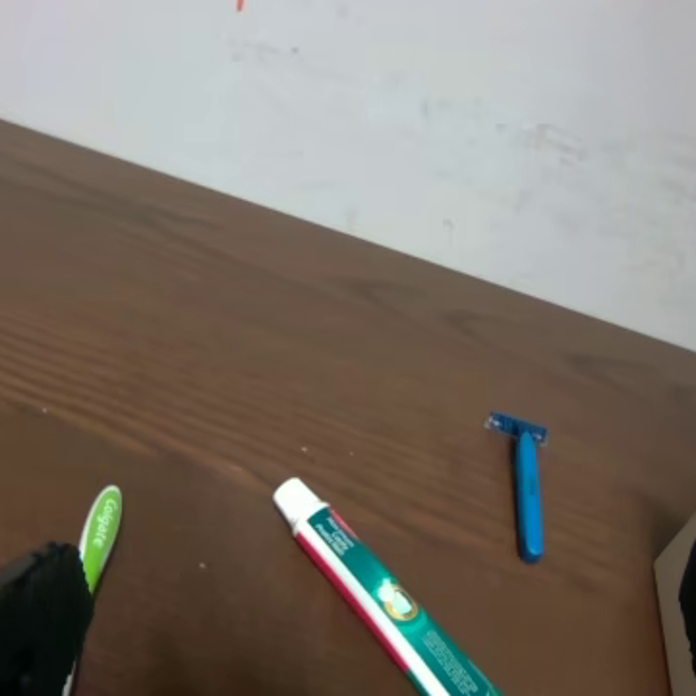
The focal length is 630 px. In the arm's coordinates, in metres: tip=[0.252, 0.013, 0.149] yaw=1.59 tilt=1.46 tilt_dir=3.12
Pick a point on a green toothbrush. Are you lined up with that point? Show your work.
Green toothbrush: pixel (101, 528)
Going straight down, the gripper lands: below the image
Offset right in the image: about -0.069 m
Offset up in the image: about 0.117 m
Image right, in the arm's axes = (cos(yaw), sin(yaw)) = (cos(1.59), sin(1.59)) = (-0.019, 1.000)
Image up, in the arm's axes = (-sin(yaw), cos(yaw)) = (-1.000, -0.019)
Move = offset right * image right + offset up * image up = -0.069 * (-0.019, 1.000) + 0.117 * (-1.000, -0.019) = (-0.116, -0.071) m
Target = tip + move = (0.252, 0.013) + (-0.116, -0.071) = (0.136, -0.058) m
Length of the move = sqrt((-0.116)^2 + (-0.071)^2) = 0.136 m
Lined up (within 0.02 m)? 0.136 >= 0.02, so no
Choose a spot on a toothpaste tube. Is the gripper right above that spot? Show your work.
Toothpaste tube: pixel (424, 650)
Going straight down, the gripper lands: below the image
Offset right in the image: about 0.071 m
Offset up in the image: about 0.087 m
Image right, in the arm's axes = (cos(yaw), sin(yaw)) = (cos(1.59), sin(1.59)) = (-0.019, 1.000)
Image up, in the arm's axes = (-sin(yaw), cos(yaw)) = (-1.000, -0.019)
Move = offset right * image right + offset up * image up = 0.071 * (-0.019, 1.000) + 0.087 * (-1.000, -0.019) = (-0.088, 0.069) m
Target = tip + move = (0.252, 0.013) + (-0.088, 0.069) = (0.164, 0.082) m
Length of the move = sqrt((-0.088)^2 + 0.069^2) = 0.112 m
Lined up (within 0.02 m)? 0.112 >= 0.02, so no
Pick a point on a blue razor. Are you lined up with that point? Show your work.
Blue razor: pixel (530, 434)
Going straight down, the gripper lands: below the image
Offset right in the image: about 0.154 m
Offset up in the image: about 0.249 m
Image right, in the arm's axes = (cos(yaw), sin(yaw)) = (cos(1.59), sin(1.59)) = (-0.019, 1.000)
Image up, in the arm's axes = (-sin(yaw), cos(yaw)) = (-1.000, -0.019)
Move = offset right * image right + offset up * image up = 0.154 * (-0.019, 1.000) + 0.249 * (-1.000, -0.019) = (-0.252, 0.149) m
Target = tip + move = (0.252, 0.013) + (-0.252, 0.149) = (0.000, 0.162) m
Length of the move = sqrt((-0.252)^2 + 0.149^2) = 0.293 m
Lined up (within 0.02 m)? 0.293 >= 0.02, so no
